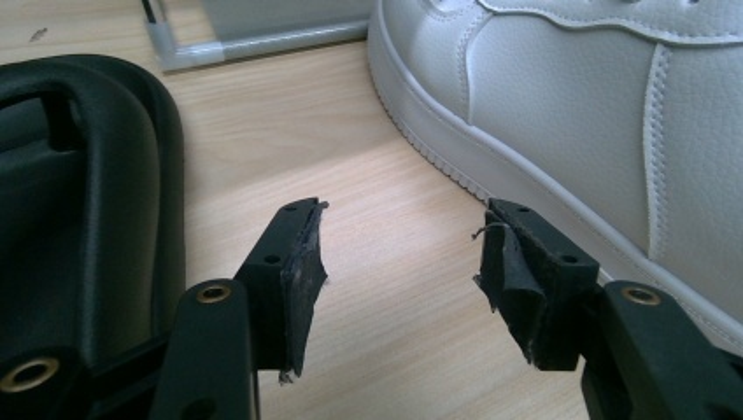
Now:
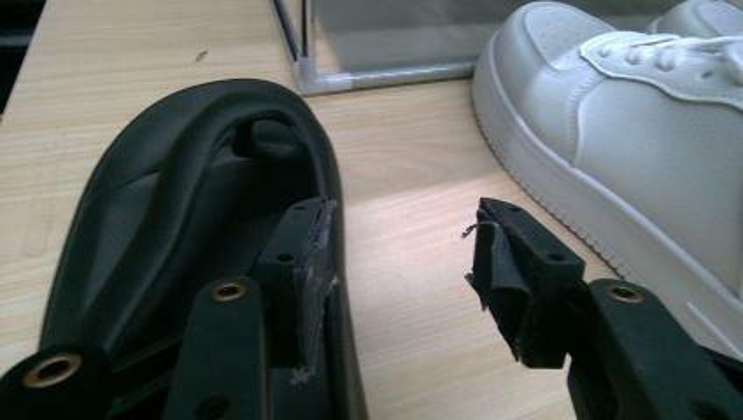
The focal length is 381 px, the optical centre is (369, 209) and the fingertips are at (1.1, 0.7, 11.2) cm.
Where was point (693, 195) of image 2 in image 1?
[591, 141]
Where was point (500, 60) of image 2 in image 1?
[388, 10]
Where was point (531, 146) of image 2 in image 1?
[424, 104]
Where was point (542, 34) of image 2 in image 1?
out of view
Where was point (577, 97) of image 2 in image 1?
[465, 40]
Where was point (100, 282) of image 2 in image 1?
out of view
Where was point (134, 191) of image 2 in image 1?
out of view
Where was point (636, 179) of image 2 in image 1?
[533, 130]
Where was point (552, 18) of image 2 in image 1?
out of view
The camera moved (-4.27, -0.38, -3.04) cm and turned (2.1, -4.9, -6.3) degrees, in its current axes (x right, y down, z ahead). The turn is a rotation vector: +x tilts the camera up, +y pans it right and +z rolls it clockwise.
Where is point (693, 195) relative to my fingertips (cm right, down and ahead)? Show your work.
In image 1: (591, 141)
Lens distortion: small
With the camera's turn undone = (591, 141) rotated by (-2.1, 4.9, 6.3) degrees = (642, 180)
Shift in x = 642 - 693 = -51 px
Pixels from centre = 642 - 369 = 273 px
Depth = (focal length × move right - pixels from centre × move ahead) / shift = (381 × (-4.27) - 273 × (-3.04)) / (-51) = (-1626.87 - (-829.92)) / (-51) = -796.95 / (-51) = 15.6 cm
Right of the camera = (x - centre x) × depth / focal length = (693 - 369) × 15.6 / 381 = 13.3 cm
Down from the camera = (y - centre y) × depth / focal length = (195 - 209) × 15.6 / 381 = -0.6 cm
Offset = (right, down, depth) - fingertips = (13.3, -0.6, 15.6) - (1.1, 0.7, 11.2) = (12.2, -1.3, 4.4) cm
Would the fingertips close on that exact spot? no
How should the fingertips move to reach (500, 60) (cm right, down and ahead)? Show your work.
In image 1: (388, 10)
Lens distortion: small
With the camera's turn undone = (388, 10) rotated by (-2.1, 4.9, 6.3) degrees = (441, 31)
Shift in x = 441 - 500 = -59 px
Pixels from centre = 441 - 369 = 72 px
Depth = (focal length × move right - pixels from centre × move ahead) / shift = (381 × (-4.27) - 72 × (-3.04)) / (-59) = (-1626.87 - (-218.88)) / (-59) = -1407.99 / (-59) = 23.9 cm
Right of the camera = (x - centre x) × depth / focal length = (500 - 369) × 23.9 / 381 = 8.2 cm
Down from the camera = (y - centre y) × depth / focal length = (60 - 209) × 23.9 / 381 = -9.3 cm
Offset = (right, down, depth) - fingertips = (8.2, -9.3, 23.9) - (1.1, 0.7, 11.2) = (7.1, -10.0, 12.7) cm
Would the fingertips close on that exact spot? no
